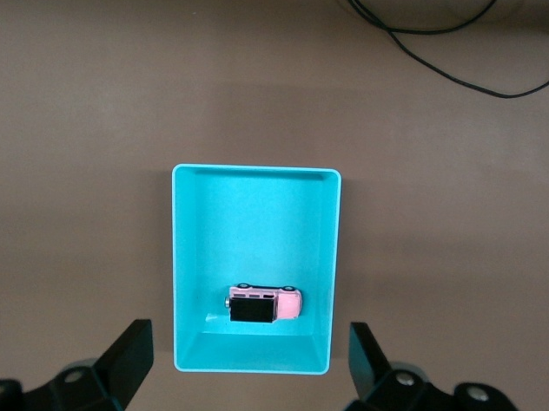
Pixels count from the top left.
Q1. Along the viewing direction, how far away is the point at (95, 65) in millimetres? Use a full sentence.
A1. From where the picture was taken, the point at (95, 65) is about 556 millimeters away.

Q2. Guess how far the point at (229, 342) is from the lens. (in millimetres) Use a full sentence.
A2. The point at (229, 342) appears at a camera distance of 587 millimeters.

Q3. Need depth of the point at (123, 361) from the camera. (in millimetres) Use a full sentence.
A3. The point at (123, 361) lies at roughly 122 millimeters from the camera.

